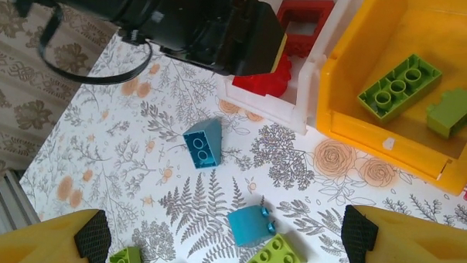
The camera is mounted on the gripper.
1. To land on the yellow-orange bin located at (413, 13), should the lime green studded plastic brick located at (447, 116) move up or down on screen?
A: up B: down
A
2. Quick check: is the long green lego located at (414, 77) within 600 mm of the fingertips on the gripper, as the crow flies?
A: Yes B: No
A
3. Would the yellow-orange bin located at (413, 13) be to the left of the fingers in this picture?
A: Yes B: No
B
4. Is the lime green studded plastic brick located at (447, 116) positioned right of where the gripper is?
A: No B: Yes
B
